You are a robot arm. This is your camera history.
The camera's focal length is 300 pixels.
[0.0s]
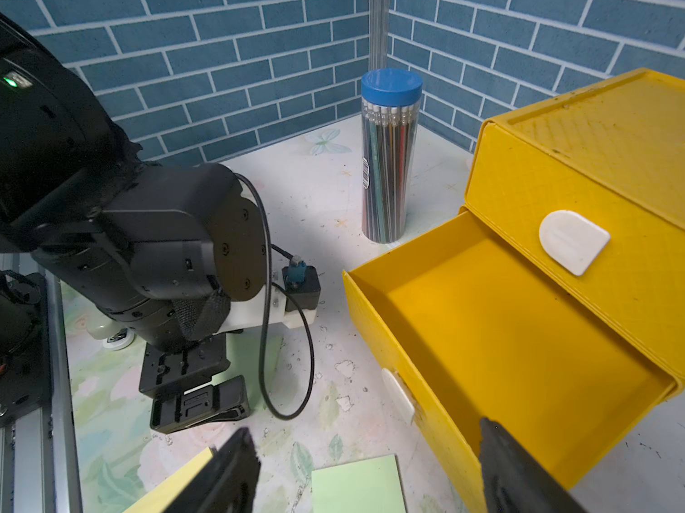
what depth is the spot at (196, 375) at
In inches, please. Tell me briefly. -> I'd estimate 9.4 inches.
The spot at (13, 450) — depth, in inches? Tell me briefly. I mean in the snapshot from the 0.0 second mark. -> It's 12.1 inches away.
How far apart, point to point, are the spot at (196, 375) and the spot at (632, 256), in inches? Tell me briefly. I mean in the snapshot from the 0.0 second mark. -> It's about 11.8 inches.
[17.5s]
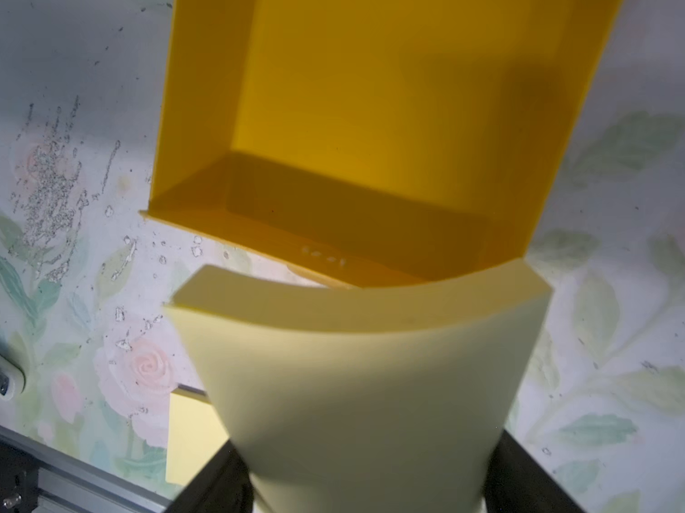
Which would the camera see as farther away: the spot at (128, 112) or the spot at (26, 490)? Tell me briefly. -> That would be the spot at (26, 490).
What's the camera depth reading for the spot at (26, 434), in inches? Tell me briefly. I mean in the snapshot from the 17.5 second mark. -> 12.2 inches.
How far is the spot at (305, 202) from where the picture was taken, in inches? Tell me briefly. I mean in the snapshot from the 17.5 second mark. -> The spot at (305, 202) sits about 8.3 inches away.
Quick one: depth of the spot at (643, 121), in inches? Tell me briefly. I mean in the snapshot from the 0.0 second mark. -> I'd estimate 8.8 inches.
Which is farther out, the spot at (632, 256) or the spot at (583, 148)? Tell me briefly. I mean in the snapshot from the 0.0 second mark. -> The spot at (583, 148) is further.
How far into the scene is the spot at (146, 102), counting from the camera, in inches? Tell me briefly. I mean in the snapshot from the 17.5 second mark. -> About 9.3 inches from the camera.
